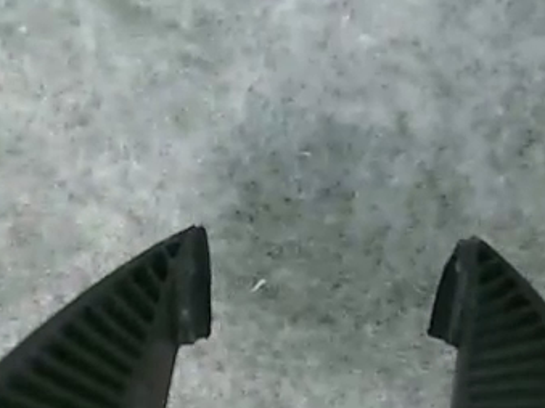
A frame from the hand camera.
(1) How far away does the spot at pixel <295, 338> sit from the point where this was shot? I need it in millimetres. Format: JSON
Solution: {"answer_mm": 146}
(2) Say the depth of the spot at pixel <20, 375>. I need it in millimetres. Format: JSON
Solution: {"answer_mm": 92}
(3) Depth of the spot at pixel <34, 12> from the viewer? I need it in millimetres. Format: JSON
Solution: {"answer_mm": 125}
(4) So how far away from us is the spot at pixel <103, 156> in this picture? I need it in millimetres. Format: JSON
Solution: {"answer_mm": 133}
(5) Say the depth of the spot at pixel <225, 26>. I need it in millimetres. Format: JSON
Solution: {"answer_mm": 127}
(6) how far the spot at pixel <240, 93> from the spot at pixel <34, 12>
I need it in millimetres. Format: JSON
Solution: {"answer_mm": 39}
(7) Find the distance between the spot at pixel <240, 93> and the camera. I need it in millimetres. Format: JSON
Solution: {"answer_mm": 131}
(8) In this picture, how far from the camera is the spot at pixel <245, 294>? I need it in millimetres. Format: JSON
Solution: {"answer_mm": 143}
